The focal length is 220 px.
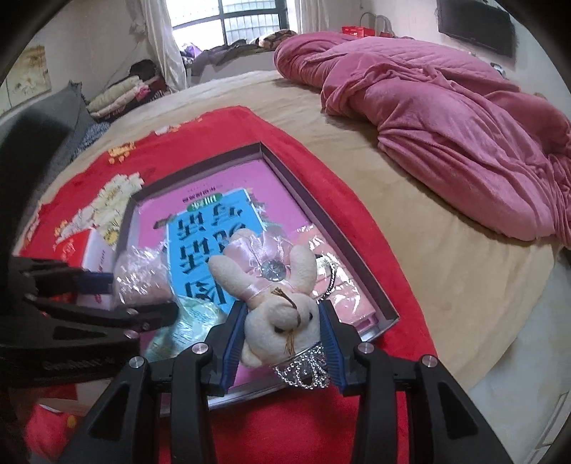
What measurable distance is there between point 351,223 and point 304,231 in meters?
0.054

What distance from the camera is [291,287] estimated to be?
0.413 ft

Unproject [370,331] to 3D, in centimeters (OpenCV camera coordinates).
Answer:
(6.4, 6.0, 14.4)

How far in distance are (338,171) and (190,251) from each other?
0.233m

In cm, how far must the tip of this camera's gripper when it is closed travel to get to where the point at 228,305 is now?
7.7

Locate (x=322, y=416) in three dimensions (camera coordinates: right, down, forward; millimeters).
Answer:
(28, 117, 119)

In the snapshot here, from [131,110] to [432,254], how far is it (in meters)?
1.984

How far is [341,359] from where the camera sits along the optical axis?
0.244ft

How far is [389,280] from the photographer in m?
0.179

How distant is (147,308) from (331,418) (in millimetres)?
143

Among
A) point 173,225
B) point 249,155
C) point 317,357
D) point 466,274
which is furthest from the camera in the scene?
point 249,155

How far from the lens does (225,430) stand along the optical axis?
117 mm

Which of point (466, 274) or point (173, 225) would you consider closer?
point (466, 274)

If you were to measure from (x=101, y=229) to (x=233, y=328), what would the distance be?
1.171 ft

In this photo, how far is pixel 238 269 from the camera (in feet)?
0.420

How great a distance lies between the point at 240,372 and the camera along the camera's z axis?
14.9 centimetres

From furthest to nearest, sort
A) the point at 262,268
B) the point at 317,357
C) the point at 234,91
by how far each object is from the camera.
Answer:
1. the point at 234,91
2. the point at 262,268
3. the point at 317,357

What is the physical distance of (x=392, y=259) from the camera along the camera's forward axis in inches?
7.51

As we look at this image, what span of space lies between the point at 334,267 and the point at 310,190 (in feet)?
0.403

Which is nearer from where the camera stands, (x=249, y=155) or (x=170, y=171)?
(x=249, y=155)

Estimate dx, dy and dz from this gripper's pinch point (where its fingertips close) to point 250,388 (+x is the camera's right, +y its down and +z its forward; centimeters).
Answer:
(-2.4, 6.1, 0.1)

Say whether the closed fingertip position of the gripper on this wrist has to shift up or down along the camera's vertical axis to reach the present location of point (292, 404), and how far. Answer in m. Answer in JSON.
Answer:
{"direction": "down", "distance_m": 0.074}

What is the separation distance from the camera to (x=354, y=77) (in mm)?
328

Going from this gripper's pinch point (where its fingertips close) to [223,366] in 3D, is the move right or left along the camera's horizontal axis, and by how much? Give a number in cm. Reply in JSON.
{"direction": "left", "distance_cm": 2.4}

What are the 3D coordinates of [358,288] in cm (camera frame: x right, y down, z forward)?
(5.9, 3.0, 16.3)

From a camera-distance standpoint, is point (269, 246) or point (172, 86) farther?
point (172, 86)

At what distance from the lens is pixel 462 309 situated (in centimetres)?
16.1
